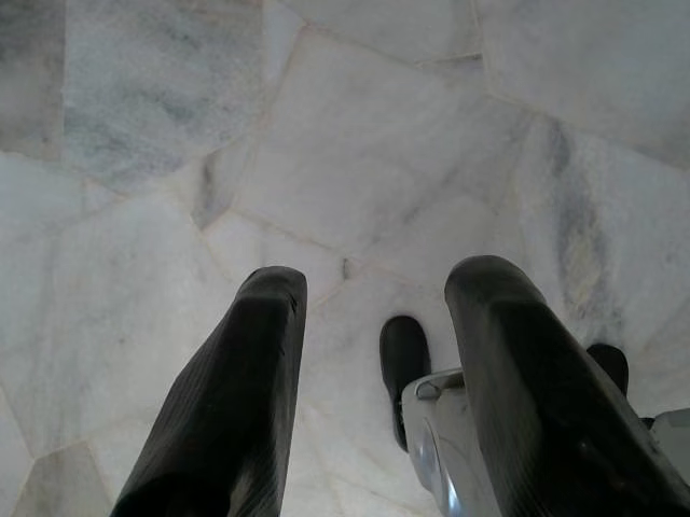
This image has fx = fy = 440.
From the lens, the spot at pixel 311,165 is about 65.7 cm away.
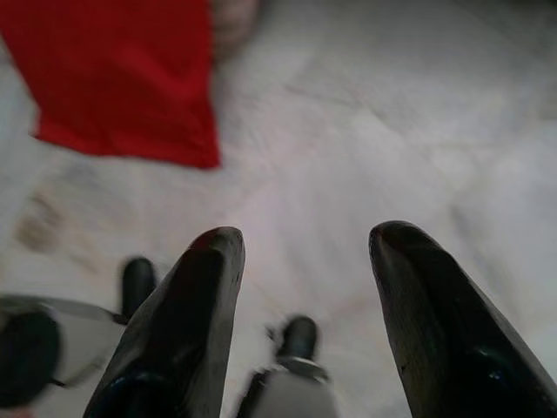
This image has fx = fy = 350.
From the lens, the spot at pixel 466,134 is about 65.6 cm away.
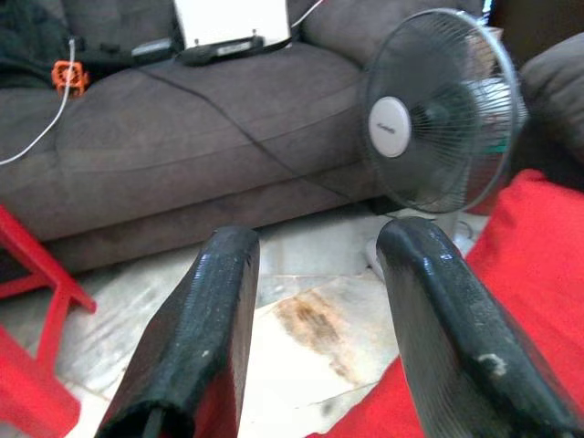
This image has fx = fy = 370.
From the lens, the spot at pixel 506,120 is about 49.8 cm away.
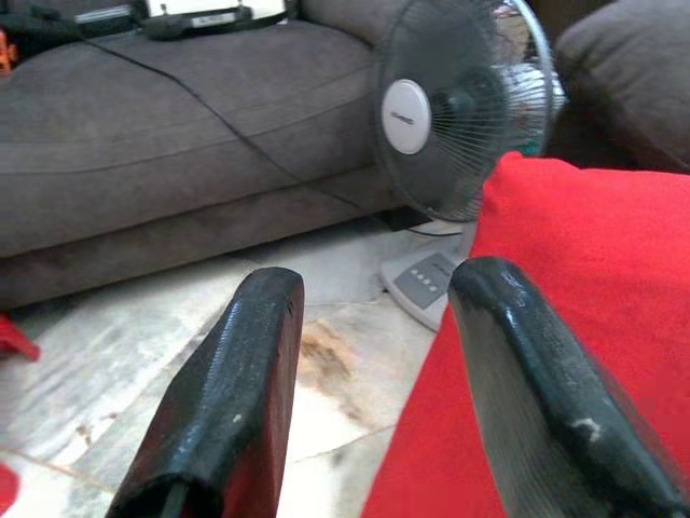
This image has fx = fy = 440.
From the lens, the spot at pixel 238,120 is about 71.8 cm away.
